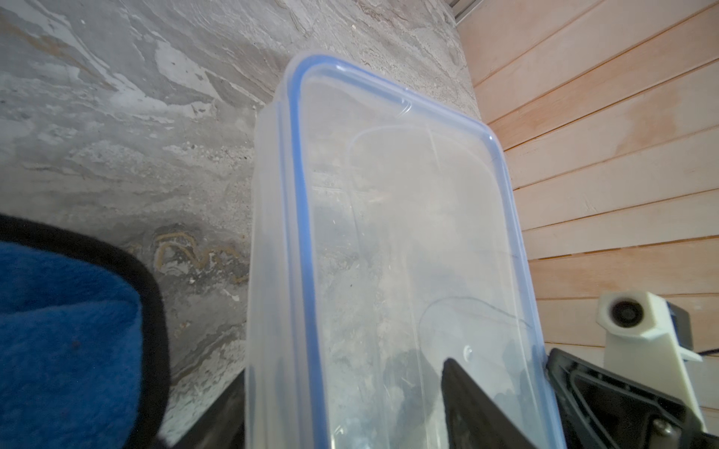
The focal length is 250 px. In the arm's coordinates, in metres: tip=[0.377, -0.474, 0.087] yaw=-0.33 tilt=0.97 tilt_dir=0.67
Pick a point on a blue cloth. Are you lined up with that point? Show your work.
Blue cloth: at (71, 320)
Where the gripper would land if it went straight down: (281, 351)
Gap right in the picture ≈ -0.083 m
Gap up in the picture ≈ 0.018 m
Picture right, in the arm's axes = (cos(yaw), sin(yaw)) = (cos(-0.33), sin(-0.33)) = (0.946, -0.324)
Picture up, in the arm's axes = (-sin(yaw), cos(yaw)) = (0.324, 0.946)
Move = gap right × picture right + gap up × picture up = -0.083 × (0.946, -0.324) + 0.018 × (0.324, 0.946) = (-0.073, 0.044) m
Target = tip + move = (0.377, -0.474) + (-0.073, 0.044) = (0.304, -0.430) m
Distance to move = √((-0.073)² + 0.044²) = 0.085 m
Lined up (within 0.02 m)? 0.085 ≥ 0.02, so no
